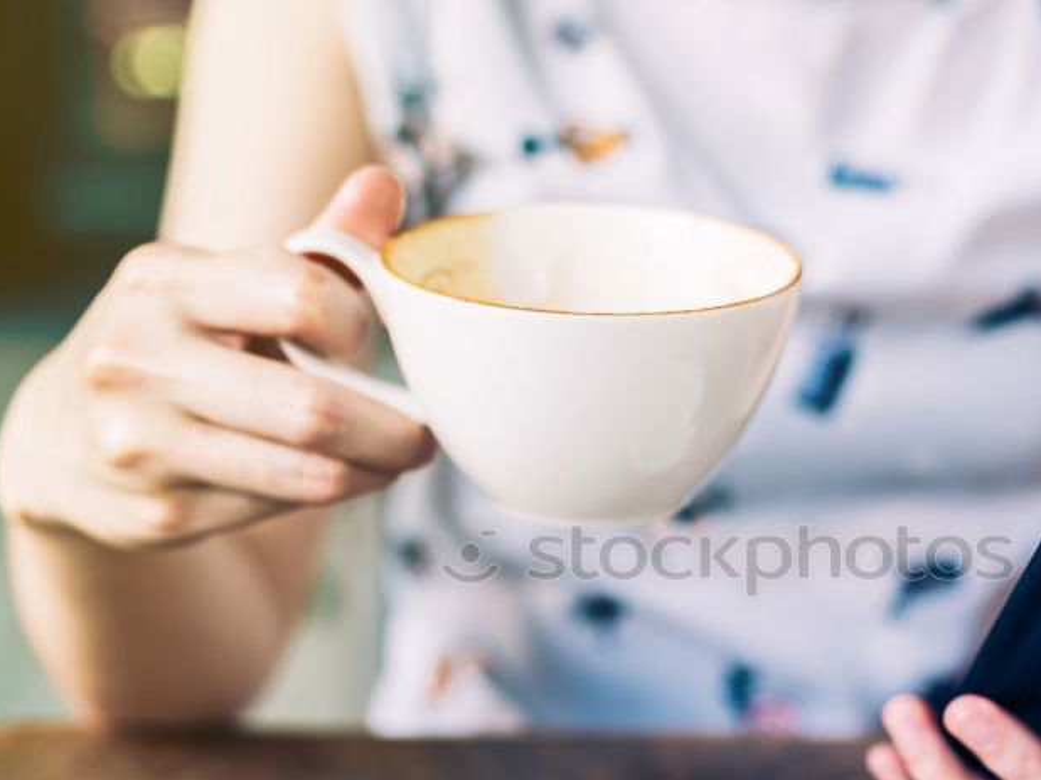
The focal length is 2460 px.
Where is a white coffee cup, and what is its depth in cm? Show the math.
Position in the image: (573, 349)
Edges: (290, 344), (775, 359)
Size in the image = sqrt((775 - 290)^2 + (359 - 344)^2) = 485 px
True size ≈ 10.9 cm
Distance = focal length * true size / size in the image = 2460 * 10.9 / 485 = 55.3 cm
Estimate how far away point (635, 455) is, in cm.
55.0
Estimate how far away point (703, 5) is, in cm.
83.6
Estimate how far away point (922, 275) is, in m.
0.837
